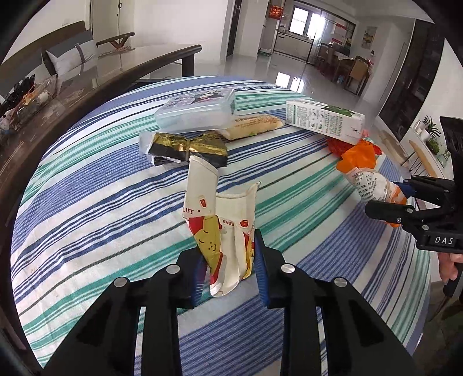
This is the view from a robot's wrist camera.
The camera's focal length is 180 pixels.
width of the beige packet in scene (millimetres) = 28
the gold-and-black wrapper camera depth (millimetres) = 156
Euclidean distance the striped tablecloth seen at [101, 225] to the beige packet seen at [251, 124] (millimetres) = 196
